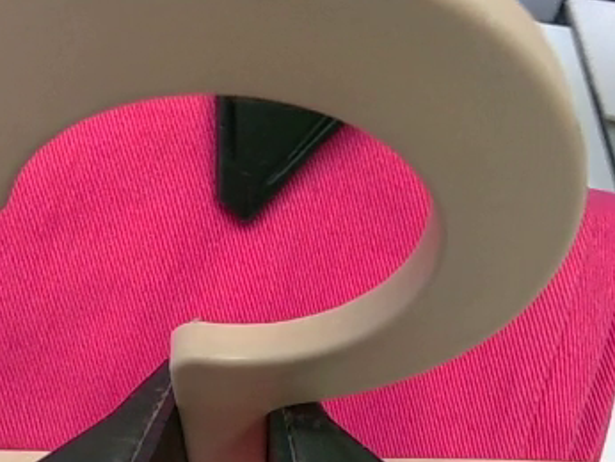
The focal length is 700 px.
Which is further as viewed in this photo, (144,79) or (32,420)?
(32,420)

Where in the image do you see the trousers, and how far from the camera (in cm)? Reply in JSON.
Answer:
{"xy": [50, 288], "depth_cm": 19.9}

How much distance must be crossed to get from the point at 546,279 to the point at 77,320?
14.5 cm

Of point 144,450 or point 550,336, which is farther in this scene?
point 550,336

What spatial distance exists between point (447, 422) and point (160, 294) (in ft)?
0.30

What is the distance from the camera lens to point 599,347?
8.24 inches

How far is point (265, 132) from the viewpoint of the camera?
7.82 inches

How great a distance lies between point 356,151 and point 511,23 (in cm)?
14.0

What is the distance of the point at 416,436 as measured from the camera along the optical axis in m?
0.20

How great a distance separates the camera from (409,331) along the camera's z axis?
4.09 inches

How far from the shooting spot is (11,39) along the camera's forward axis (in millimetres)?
70

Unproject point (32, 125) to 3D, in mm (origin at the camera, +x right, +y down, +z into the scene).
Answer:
(-31, -12, 79)

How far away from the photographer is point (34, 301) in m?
0.20

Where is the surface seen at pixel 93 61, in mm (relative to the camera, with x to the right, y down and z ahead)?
(-22, -18, 72)

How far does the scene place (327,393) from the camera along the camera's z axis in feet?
0.38

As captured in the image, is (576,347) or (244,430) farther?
(576,347)

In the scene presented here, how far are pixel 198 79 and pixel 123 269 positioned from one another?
137 mm

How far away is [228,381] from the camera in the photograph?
11.4cm
